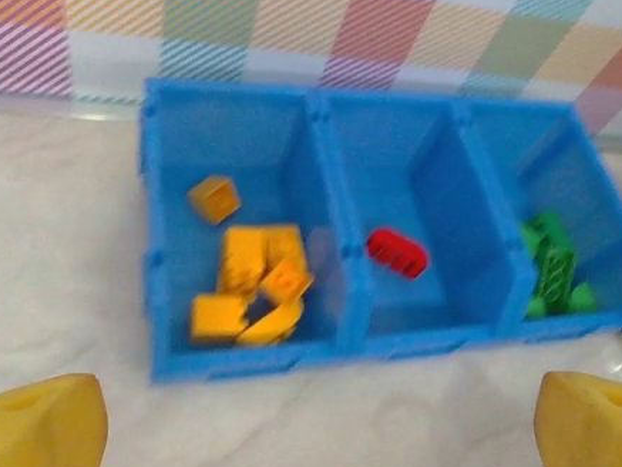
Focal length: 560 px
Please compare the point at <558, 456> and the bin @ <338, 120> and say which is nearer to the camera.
The point at <558, 456> is closest.
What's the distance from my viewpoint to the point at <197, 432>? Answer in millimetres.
Maybe 452 millimetres.
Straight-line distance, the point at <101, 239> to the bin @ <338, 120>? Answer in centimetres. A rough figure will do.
Best guess: 25 centimetres.
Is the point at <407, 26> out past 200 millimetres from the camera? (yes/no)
yes
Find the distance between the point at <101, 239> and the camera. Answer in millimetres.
Around 506 millimetres.
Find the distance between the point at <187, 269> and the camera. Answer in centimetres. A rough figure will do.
Roughly 51 centimetres from the viewpoint.
